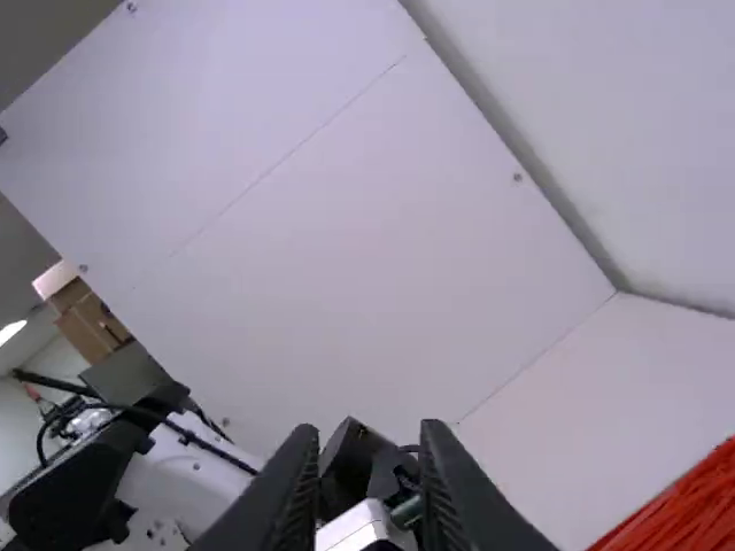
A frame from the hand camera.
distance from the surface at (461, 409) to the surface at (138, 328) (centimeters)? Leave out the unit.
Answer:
63.8
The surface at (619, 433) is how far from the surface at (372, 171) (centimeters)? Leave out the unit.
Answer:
57.1
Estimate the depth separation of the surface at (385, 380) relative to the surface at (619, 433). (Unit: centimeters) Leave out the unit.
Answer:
28.4
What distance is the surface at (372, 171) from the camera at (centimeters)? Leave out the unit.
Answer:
83.3
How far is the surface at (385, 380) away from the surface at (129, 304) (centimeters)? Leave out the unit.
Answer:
50.5
